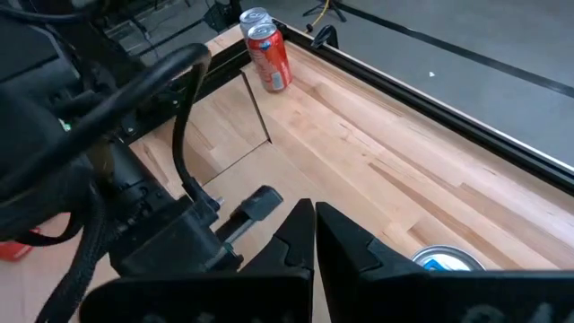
Input: Jaw opening for the red can at x=265, y=45? Round it.
Output: 6 centimeters
Input: Next: overall length of the red can at x=265, y=45. Round it.
Output: 13 centimeters
Input: Camera-to-red can at x=265, y=45 range? Round it.
Output: 52 centimeters
Input: What's the depth of the canned beverage at x=254, y=17 in this frame? Round it.
Output: 57 centimeters
